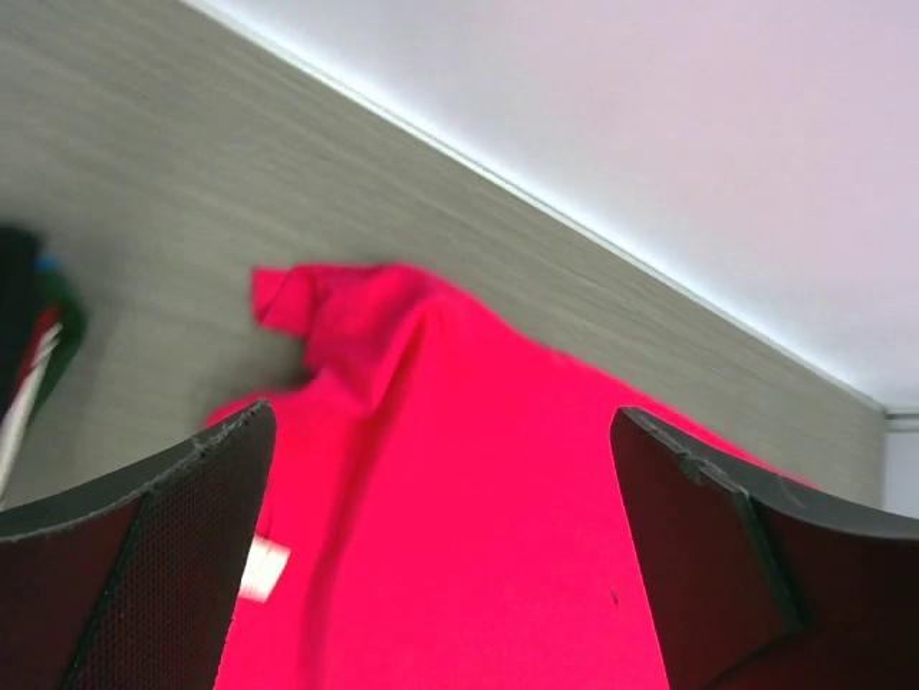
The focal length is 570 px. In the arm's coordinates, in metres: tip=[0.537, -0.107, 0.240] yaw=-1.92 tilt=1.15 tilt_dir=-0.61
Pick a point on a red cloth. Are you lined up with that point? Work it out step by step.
Red cloth: pixel (445, 509)
Going straight down, the gripper lands at: (264, 444)
Error right in the image ≈ 0.122 m
Error up in the image ≈ -0.042 m
Image right, in the arm's axes = (cos(yaw), sin(yaw)) = (cos(-1.92), sin(-1.92)) = (-0.342, -0.940)
Image up, in the arm's axes = (-sin(yaw), cos(yaw)) = (0.940, -0.342)
Move = error right · image right + error up · image up = 0.122 · (-0.342, -0.940) + (-0.042) · (0.940, -0.342) = (-0.081, -0.100) m
New position = tip + move = (0.537, -0.107) + (-0.081, -0.100) = (0.456, -0.207) m
Length of the move = √((-0.081)² + (-0.100)²) = 0.129 m
Lined up (within 0.02 m)? 0.129 ≥ 0.02, so no
